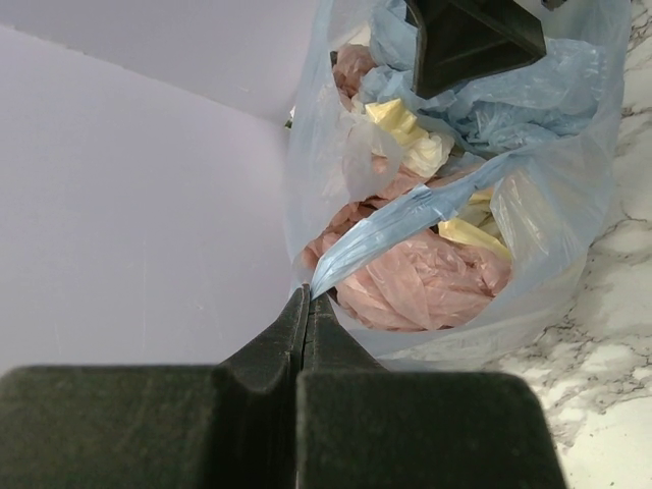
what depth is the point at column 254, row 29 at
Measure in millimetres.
I'd say 612 mm.
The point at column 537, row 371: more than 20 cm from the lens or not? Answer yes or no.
Yes.
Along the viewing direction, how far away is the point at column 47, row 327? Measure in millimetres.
Its depth is about 318 mm.
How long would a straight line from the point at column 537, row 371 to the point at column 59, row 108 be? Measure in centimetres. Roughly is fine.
It comes to 61 cm.
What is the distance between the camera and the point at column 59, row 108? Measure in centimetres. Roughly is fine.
It's roughly 46 cm from the lens.
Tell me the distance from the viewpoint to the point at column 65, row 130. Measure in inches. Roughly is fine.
Estimated at 18 in.
